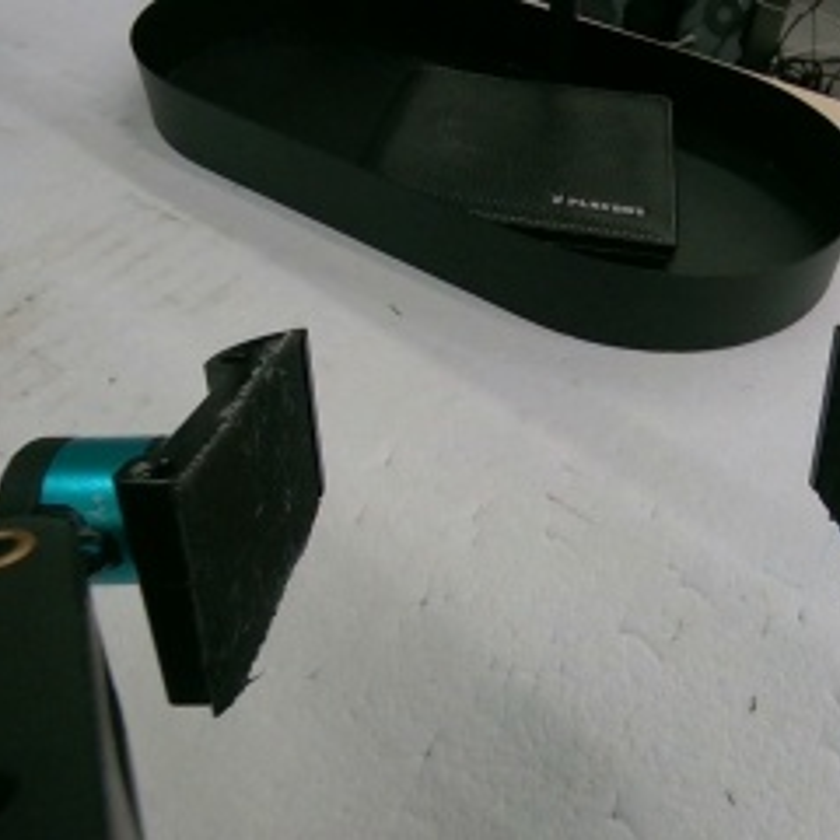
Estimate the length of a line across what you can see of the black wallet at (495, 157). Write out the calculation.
Physical size ≈ 10.7 cm
Edges: (378, 142), (672, 181)
Size in pixels = √((672 − 378)² + (181 − 142)²) = 297 px
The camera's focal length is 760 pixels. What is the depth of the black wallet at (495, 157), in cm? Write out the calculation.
Distance from the camera = focal length × physical size / size in pixels = 760 × 10.7 / 297 = 27.4 cm
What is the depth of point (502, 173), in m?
0.269
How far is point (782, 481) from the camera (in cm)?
20.3
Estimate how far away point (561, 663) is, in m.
0.164
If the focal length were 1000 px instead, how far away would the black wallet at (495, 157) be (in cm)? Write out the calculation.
Distance from the camera = focal length × physical size / size in pixels = 1000 × 10.7 / 297 = 36.0 cm
